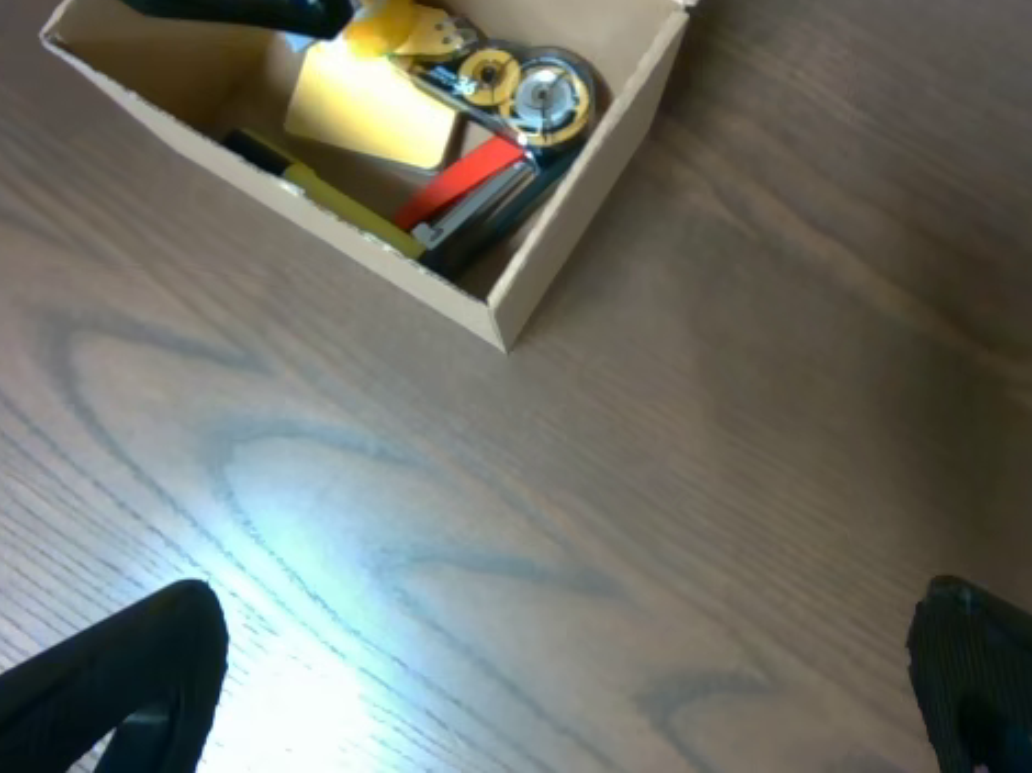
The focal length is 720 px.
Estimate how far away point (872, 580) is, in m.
0.333
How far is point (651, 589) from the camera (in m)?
0.329
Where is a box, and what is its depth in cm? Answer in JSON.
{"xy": [198, 77], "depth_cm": 31.9}
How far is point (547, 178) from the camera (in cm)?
32.9
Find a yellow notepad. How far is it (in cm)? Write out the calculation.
Pixel: (359, 106)
Opposite edges: (297, 82), (454, 125)
Span in the image = √((454 − 297)² + (125 − 82)²) = 163 px
Physical span ≈ 7.8 cm
Distance from the camera = focal length × physical span / span in the image = 720 × 7.8 / 163 = 34.5 cm
